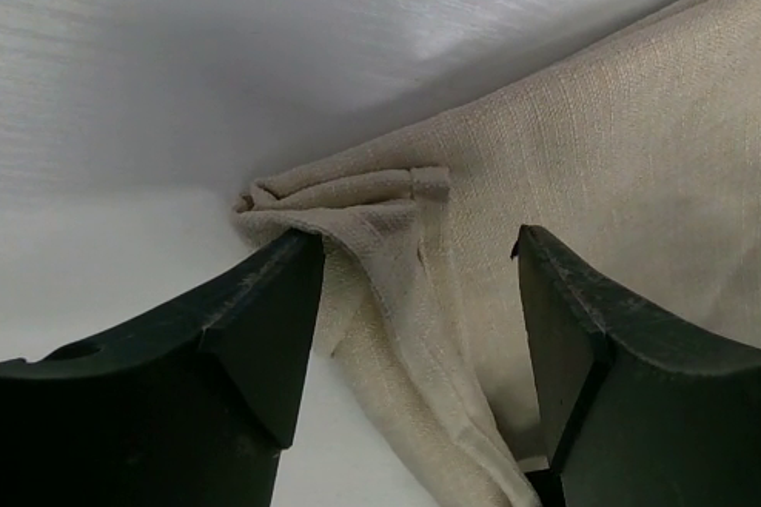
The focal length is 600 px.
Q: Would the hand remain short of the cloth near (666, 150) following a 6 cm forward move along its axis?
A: nope
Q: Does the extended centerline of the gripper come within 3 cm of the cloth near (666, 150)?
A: nope
